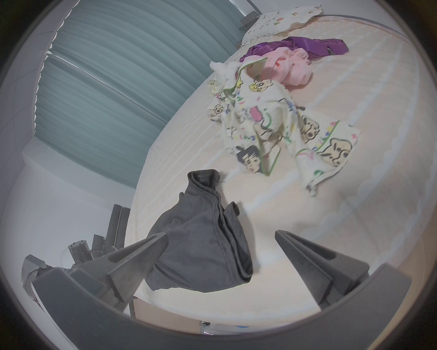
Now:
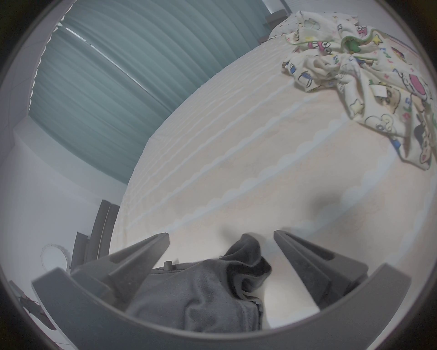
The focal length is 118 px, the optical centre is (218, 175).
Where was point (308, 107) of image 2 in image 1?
[215, 140]
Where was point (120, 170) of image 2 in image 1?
[128, 177]
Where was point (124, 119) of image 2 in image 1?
[126, 133]
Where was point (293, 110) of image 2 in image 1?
[209, 142]
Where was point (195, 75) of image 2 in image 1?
[182, 87]
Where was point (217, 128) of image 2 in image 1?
[182, 152]
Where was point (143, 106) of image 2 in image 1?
[141, 120]
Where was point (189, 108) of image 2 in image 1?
[174, 125]
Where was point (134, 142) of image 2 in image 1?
[137, 151]
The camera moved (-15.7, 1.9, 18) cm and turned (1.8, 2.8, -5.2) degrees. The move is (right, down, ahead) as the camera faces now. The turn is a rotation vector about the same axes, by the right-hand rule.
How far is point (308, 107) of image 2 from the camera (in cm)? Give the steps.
Match in image 1: (215, 140)
Lens distortion: too large to triangulate
Depth ≈ 14.1 cm
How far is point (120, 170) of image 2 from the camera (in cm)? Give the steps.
Match in image 1: (128, 177)
Lens distortion: too large to triangulate
Depth ≈ 170.3 cm
